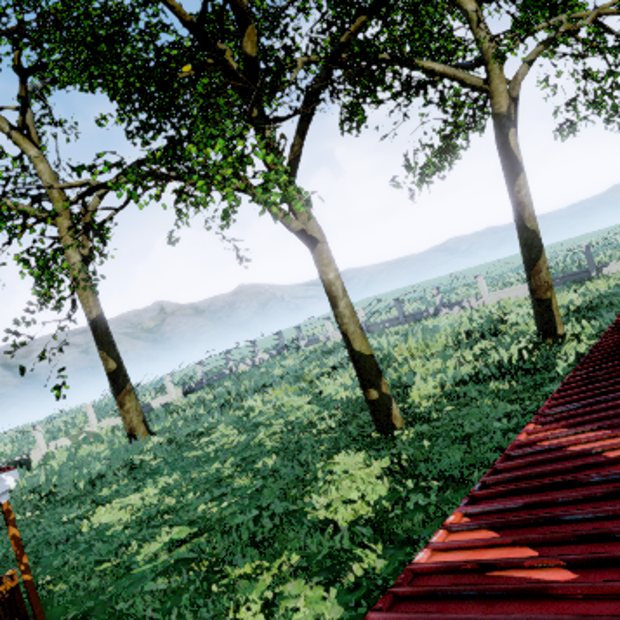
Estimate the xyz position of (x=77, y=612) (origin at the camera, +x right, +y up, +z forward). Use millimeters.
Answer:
(-4554, -5844, 10860)

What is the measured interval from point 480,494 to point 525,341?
19.3 meters

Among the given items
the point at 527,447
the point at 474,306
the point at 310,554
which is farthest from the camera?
the point at 474,306

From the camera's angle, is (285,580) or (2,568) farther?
(2,568)

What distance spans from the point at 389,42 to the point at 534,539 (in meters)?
17.6

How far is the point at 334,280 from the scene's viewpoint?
16.5 meters

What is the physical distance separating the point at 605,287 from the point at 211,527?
23.1 m

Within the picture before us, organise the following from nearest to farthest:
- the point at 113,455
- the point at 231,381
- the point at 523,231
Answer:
the point at 523,231 < the point at 113,455 < the point at 231,381

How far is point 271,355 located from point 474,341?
2502 centimetres

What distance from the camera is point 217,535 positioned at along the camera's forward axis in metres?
12.2

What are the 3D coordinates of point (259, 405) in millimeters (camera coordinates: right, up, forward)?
(-2567, -4636, 27494)

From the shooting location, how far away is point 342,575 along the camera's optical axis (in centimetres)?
931

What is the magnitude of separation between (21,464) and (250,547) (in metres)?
24.9

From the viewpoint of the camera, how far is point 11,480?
984cm

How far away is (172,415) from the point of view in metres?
32.3

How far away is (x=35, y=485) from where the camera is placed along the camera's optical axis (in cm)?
2399

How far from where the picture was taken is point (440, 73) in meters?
21.0

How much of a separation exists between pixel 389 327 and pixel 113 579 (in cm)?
3175

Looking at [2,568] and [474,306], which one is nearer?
[2,568]

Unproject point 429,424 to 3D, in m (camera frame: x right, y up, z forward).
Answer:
(3.23, -3.11, 15.69)

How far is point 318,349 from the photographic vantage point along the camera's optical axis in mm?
42673

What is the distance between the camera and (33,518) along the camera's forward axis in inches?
751
